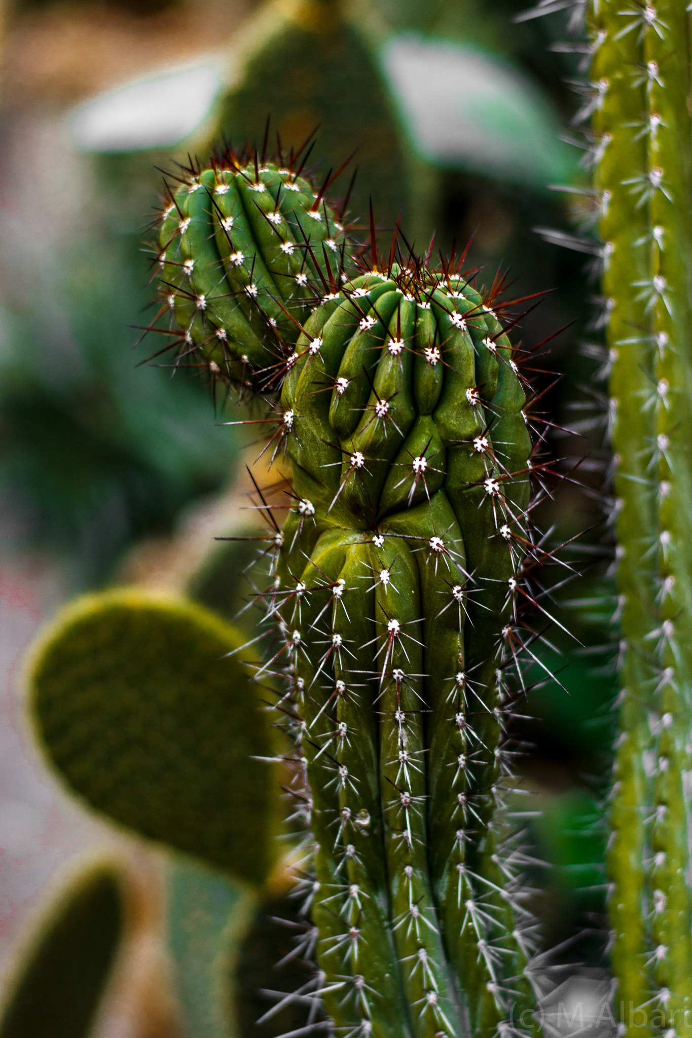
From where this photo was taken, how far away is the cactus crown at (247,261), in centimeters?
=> 40.0
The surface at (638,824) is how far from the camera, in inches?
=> 19.7
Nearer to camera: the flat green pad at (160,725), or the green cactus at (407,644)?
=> green cactus
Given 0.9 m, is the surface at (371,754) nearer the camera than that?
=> Yes
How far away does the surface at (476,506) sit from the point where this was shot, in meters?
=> 0.370
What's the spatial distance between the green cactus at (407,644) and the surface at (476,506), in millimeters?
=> 49
